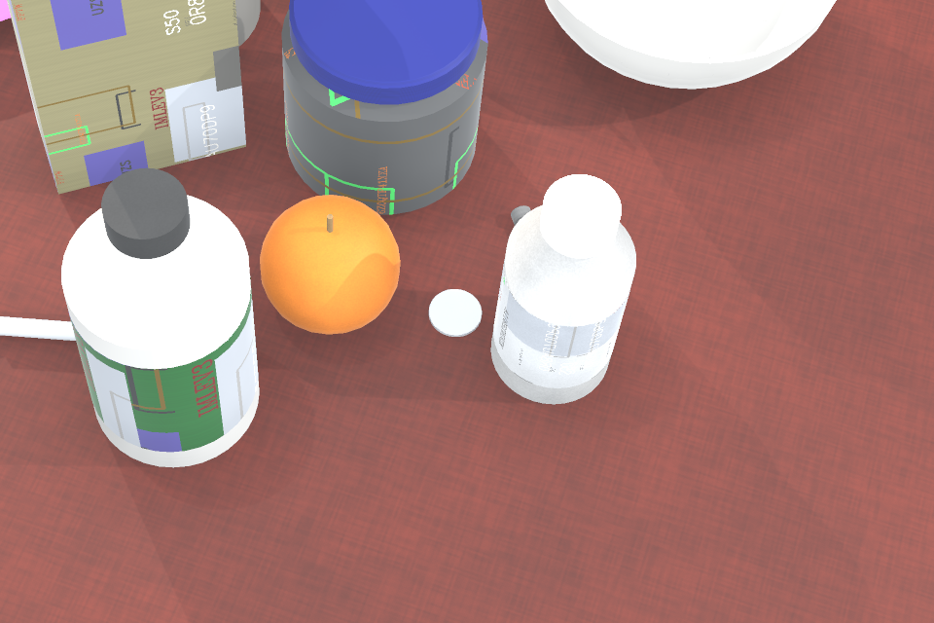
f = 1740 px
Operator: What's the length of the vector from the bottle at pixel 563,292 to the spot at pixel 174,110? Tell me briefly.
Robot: roughly 20.3 centimeters
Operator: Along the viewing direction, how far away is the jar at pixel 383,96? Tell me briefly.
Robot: 71.1 centimeters, roughly.
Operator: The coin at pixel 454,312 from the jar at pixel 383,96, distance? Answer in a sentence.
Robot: I get 10.6 centimeters.
